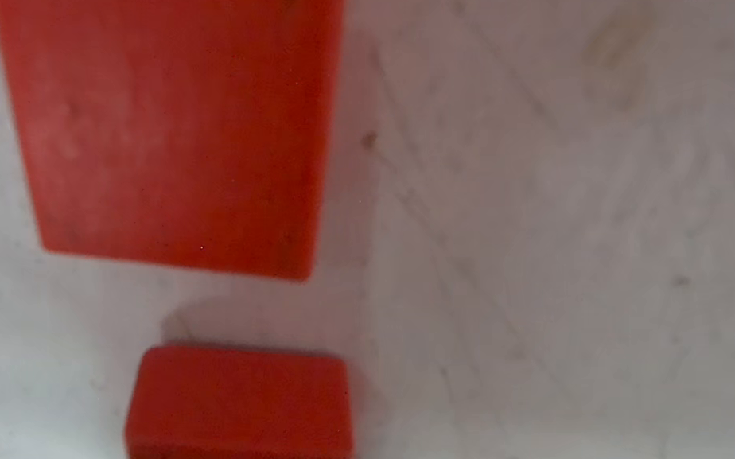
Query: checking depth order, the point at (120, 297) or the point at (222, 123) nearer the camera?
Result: The point at (222, 123).
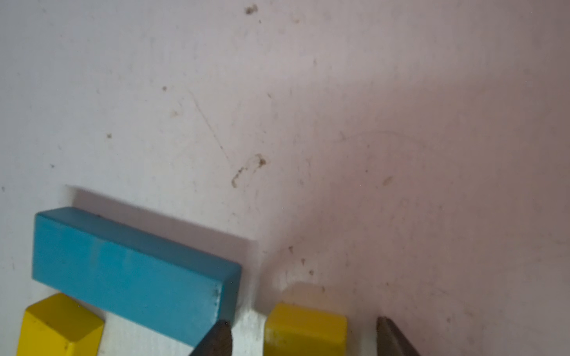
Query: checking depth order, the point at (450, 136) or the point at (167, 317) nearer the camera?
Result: The point at (450, 136).
